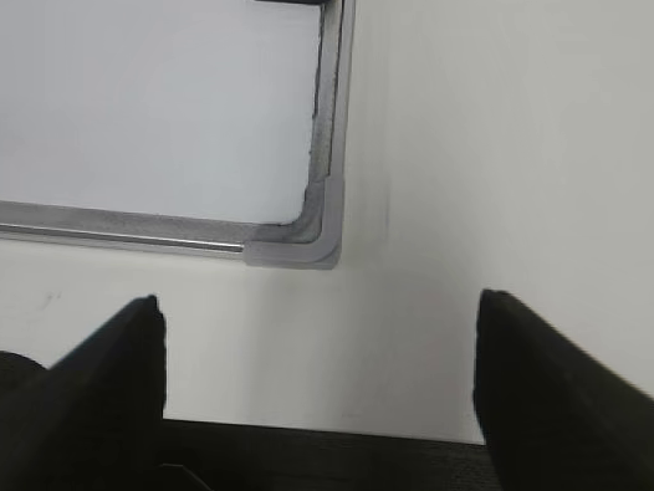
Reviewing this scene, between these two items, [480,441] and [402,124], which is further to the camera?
[402,124]

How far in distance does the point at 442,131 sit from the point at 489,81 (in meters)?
0.042

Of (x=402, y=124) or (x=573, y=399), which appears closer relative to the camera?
(x=573, y=399)

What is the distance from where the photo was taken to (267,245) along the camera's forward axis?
0.986ft

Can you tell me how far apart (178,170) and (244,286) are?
0.231 feet

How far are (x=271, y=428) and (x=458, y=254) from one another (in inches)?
5.00

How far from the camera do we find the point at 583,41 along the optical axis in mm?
349

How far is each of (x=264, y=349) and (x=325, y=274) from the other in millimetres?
48

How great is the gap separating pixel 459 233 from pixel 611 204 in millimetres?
83

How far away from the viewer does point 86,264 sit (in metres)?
0.312

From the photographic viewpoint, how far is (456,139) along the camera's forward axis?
1.092 feet

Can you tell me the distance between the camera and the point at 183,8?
13.51 inches

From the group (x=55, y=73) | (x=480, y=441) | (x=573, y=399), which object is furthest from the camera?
(x=55, y=73)

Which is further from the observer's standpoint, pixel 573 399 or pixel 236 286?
pixel 236 286

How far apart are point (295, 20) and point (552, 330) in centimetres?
28.0

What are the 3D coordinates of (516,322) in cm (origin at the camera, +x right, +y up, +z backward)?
(3.2, -1.3, -10.5)

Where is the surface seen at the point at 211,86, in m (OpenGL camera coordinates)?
(-0.063, 0.087, -0.331)

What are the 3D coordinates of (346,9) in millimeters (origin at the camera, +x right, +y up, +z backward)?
(11, 135, -342)

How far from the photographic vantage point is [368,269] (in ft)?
1.030

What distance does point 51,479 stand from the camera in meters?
0.073

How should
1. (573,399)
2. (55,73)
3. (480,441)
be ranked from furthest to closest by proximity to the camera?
(55,73) > (480,441) > (573,399)

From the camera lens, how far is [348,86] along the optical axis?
0.336 metres

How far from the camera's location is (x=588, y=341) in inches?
12.11
